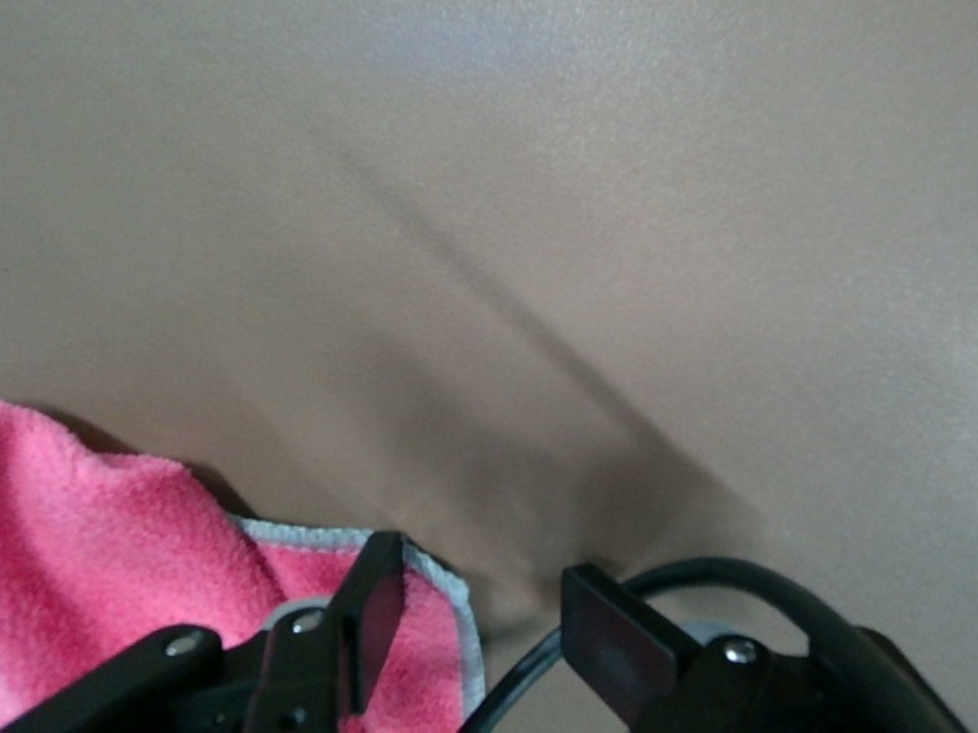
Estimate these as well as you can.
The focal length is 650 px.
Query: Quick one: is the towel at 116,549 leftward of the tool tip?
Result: Yes.
